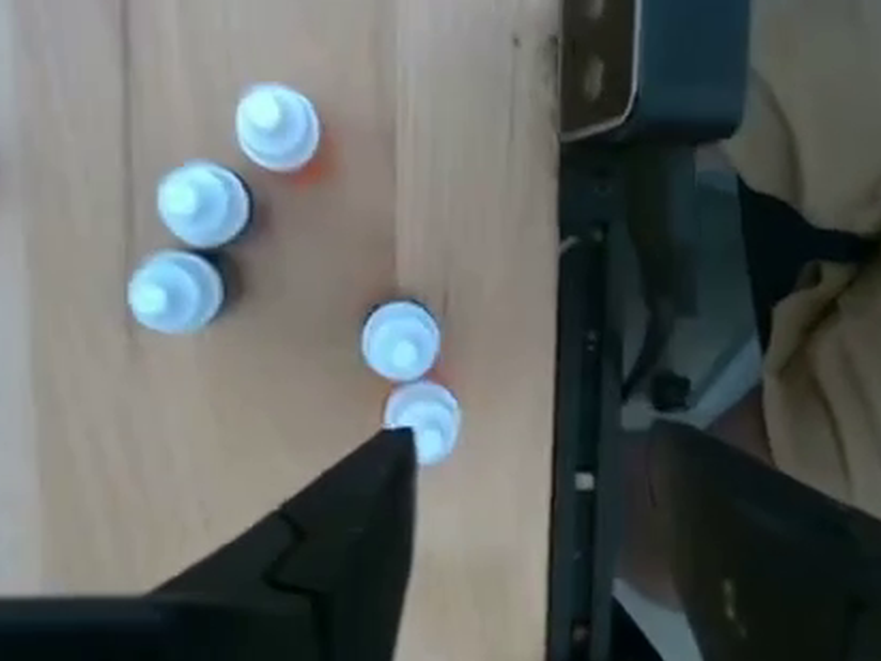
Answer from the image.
Which way, right or left, should you tell someone standing in front of the camera and facing it to turn so the small white-capped bottle near (174,291) is straight ahead? -> right
To push the small white-capped bottle near (174,291) off the nearer of the photo's left and right edges, which side of it do I poke, right or left? -> right
